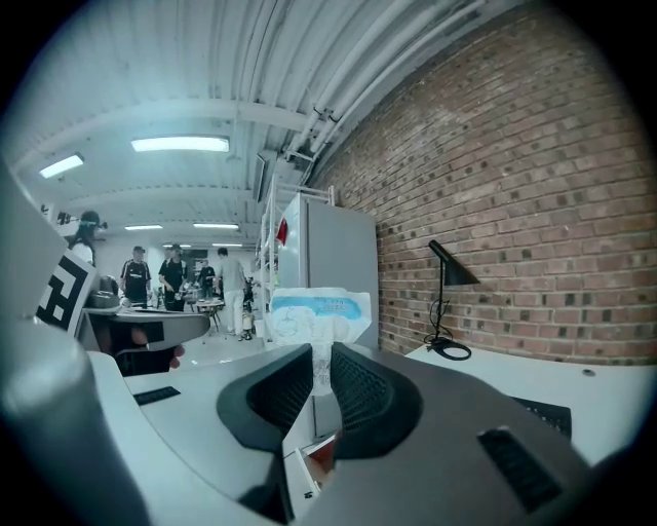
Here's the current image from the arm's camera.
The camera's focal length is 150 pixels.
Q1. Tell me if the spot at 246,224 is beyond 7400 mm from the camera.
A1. nope

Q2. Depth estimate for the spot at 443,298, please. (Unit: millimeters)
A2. about 653 mm

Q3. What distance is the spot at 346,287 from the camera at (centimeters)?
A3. about 83.9 cm

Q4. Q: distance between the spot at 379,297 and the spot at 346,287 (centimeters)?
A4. about 34.3 cm

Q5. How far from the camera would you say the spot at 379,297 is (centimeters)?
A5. about 103.8 cm

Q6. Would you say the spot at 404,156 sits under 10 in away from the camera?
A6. nope

